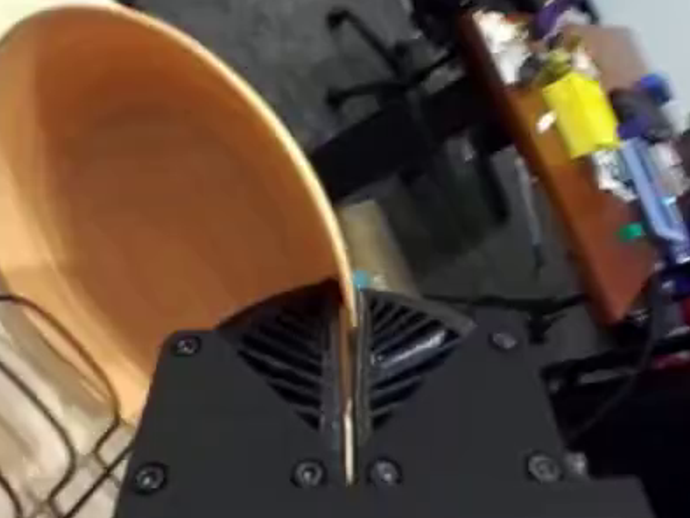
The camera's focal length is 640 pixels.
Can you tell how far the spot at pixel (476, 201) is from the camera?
approx. 2692 mm

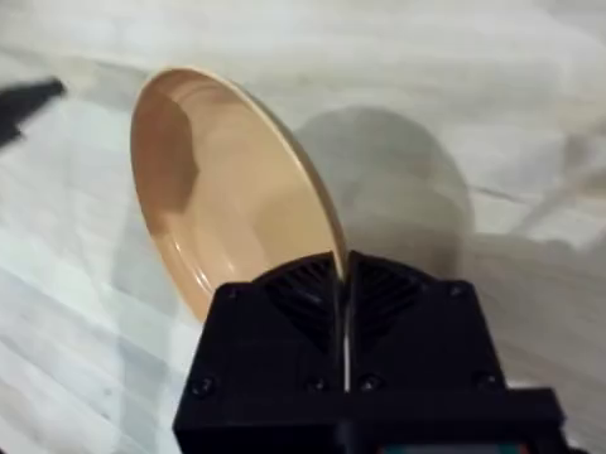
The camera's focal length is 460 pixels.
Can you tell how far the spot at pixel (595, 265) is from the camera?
approx. 259 mm

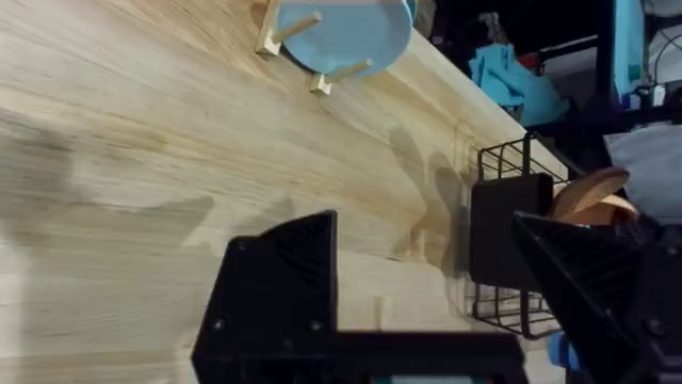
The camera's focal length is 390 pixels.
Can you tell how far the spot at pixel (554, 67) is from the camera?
approx. 3166 mm

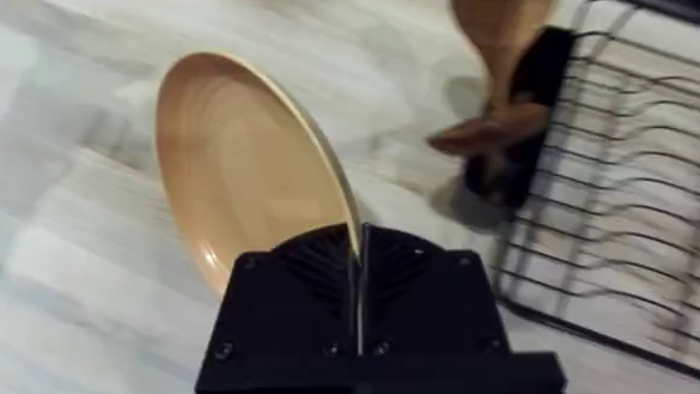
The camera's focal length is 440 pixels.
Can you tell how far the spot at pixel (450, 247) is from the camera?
approx. 438 mm

